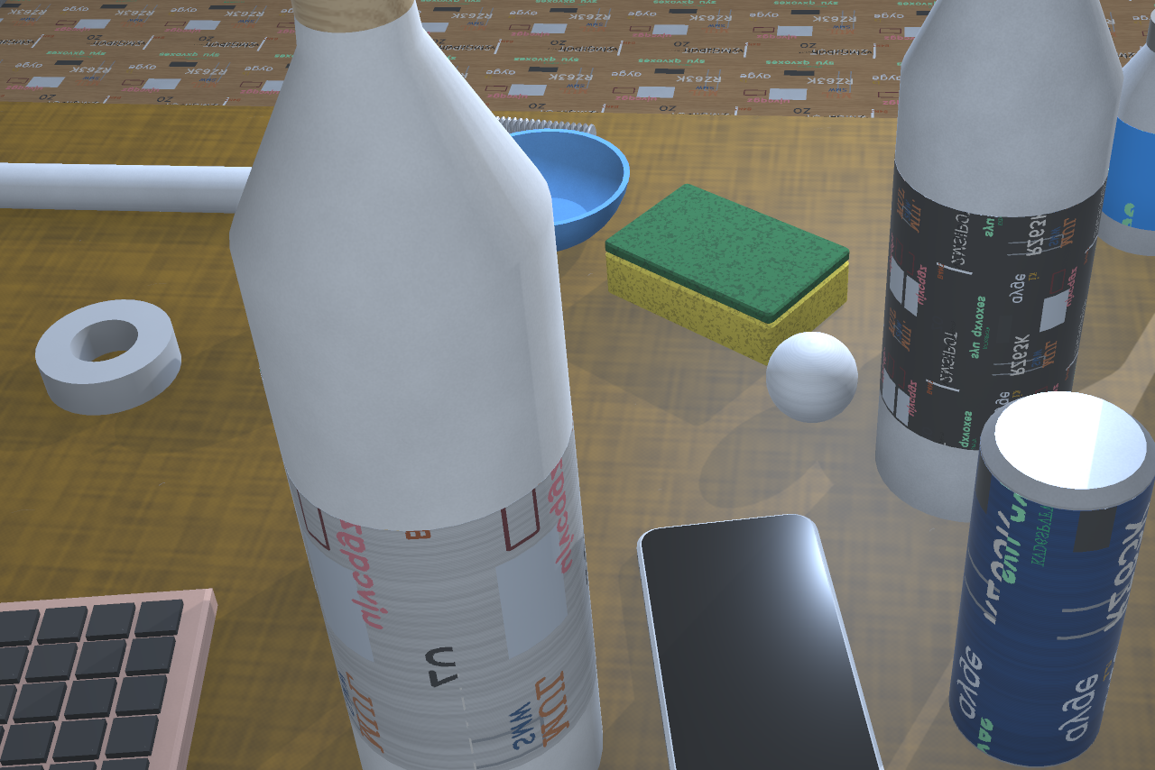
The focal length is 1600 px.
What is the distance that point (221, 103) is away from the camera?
2661 mm

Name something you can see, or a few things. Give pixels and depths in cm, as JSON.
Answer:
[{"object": "can", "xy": [1048, 574], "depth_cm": 49.5}]

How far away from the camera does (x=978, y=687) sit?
54.6 cm

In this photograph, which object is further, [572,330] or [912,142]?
[572,330]

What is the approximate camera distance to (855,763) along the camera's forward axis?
558 millimetres

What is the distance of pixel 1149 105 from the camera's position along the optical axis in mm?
737

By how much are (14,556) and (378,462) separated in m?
0.308

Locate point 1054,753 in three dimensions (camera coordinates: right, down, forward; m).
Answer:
(0.164, 0.127, 0.551)

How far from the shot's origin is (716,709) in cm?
58.0

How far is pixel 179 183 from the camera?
0.855 metres

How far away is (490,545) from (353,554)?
1.58 inches

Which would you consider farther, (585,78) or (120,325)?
(585,78)

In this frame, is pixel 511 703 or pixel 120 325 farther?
pixel 120 325

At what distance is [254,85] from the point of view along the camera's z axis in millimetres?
2701

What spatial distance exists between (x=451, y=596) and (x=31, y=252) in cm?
47.9

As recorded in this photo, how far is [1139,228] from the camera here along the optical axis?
0.775 meters

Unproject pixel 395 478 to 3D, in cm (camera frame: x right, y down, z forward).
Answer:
(-5.0, 2.6, 43.9)

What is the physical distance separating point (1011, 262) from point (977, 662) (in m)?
0.141
